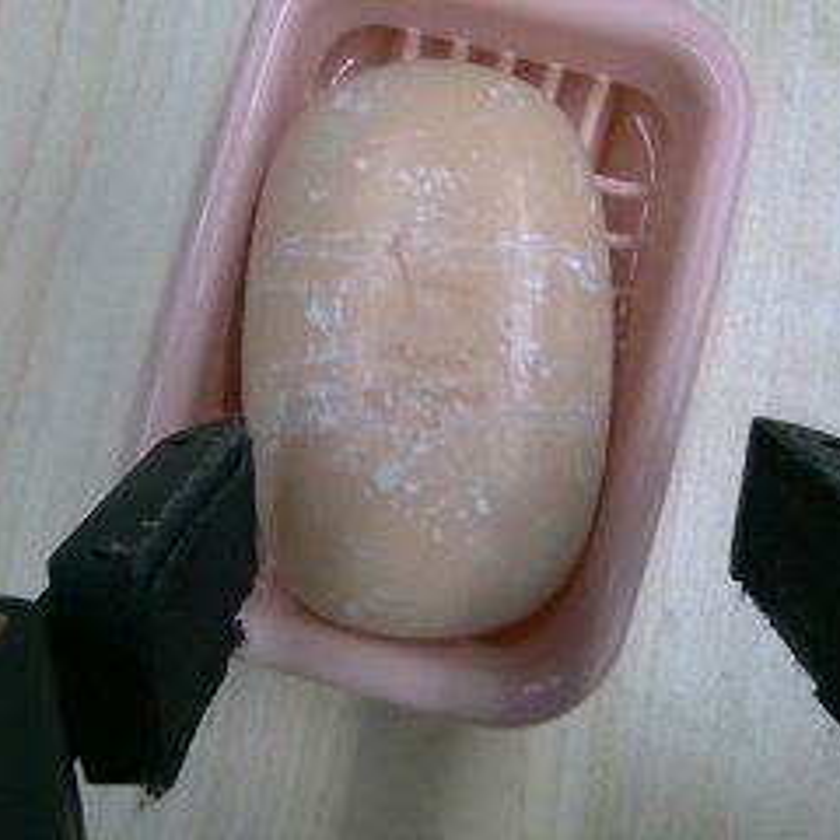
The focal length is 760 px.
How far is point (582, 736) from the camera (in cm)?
15.2
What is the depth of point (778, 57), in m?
0.155
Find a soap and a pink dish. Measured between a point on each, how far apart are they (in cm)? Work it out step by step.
Soap: pixel (428, 330), depth ≈ 10.9 cm
Pink dish: pixel (628, 61), depth ≈ 12.8 cm
Offset across the image ≈ 5.9 cm
Depth offset = 12.8 - 10.9 = 1.9 cm
Straight-line distance = √(offset across the image² + depth offset²) = √(5.9² + 1.9²) = 6.2 cm
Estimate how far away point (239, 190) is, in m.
0.125
